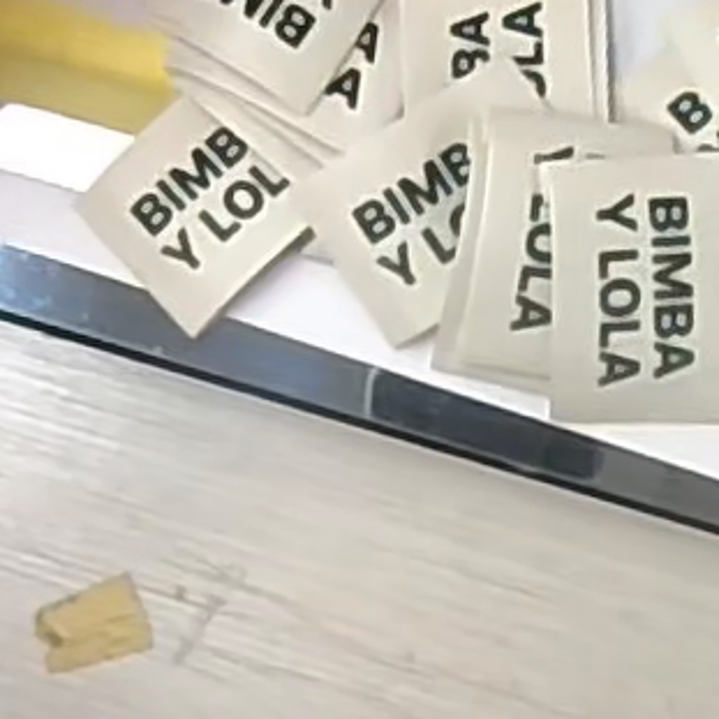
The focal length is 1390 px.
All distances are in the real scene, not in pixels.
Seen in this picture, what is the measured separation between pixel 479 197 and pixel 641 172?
3.5 centimetres

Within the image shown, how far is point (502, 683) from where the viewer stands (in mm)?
319

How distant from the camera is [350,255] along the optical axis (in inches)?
11.67

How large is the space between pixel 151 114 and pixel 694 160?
0.12 metres

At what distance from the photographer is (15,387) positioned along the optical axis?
12.79 inches

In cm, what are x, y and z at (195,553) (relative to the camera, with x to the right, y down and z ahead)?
(-3.8, 4.5, 32.3)

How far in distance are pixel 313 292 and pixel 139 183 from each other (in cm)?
4.5

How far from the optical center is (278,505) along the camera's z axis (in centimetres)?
32.4

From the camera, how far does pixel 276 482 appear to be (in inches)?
12.75

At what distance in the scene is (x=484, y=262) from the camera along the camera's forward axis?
287mm

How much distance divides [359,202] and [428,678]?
4.31 inches

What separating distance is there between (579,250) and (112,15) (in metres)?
0.12

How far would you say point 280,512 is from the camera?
324mm

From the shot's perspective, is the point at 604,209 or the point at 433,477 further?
the point at 433,477

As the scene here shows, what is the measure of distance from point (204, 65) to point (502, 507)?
0.12 meters

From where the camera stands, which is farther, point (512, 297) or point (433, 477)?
point (433, 477)

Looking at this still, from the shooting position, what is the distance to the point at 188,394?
326 mm

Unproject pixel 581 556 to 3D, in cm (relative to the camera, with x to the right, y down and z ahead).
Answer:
(5.0, 4.4, 31.9)

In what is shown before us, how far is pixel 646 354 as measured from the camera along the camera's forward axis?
0.957ft

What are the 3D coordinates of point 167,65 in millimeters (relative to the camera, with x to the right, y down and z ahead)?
(-43, -66, 304)
